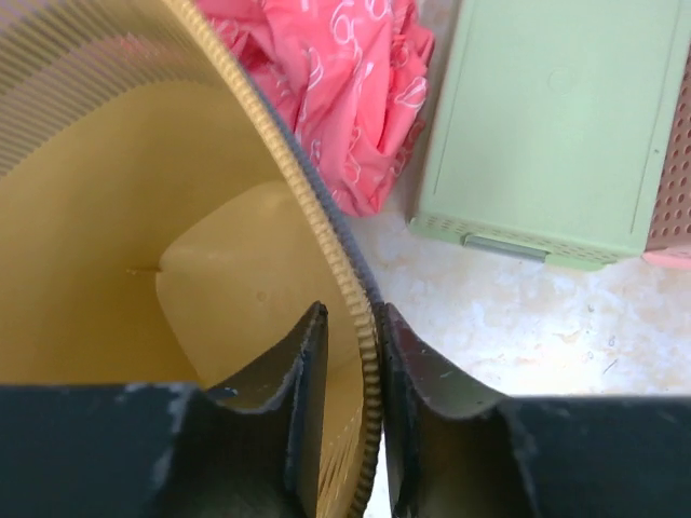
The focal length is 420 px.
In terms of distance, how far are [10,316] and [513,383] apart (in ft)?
1.380

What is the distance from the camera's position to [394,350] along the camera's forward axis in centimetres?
10.0

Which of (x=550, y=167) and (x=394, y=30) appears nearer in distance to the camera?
(x=550, y=167)

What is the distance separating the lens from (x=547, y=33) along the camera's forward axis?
1.175 feet

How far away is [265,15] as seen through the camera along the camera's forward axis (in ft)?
1.315

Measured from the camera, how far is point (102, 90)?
8.17 inches

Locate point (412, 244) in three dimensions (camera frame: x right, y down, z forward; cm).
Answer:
(6.6, -1.6, 45.0)

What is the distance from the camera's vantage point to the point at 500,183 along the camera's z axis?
35.9 centimetres

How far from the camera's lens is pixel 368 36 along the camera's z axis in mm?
387

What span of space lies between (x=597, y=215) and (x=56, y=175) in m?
0.387

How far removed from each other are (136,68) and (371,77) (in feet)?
0.766

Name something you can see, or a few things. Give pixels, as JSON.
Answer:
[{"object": "yellow wall", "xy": [130, 248]}]

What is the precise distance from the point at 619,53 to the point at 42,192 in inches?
17.12

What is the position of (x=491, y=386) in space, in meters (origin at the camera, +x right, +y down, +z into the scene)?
(0.146, 0.132, 0.435)

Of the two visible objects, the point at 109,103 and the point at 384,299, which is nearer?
the point at 109,103

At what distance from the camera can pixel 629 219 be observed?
0.346 meters

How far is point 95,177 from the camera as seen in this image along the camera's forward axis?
9.75 inches
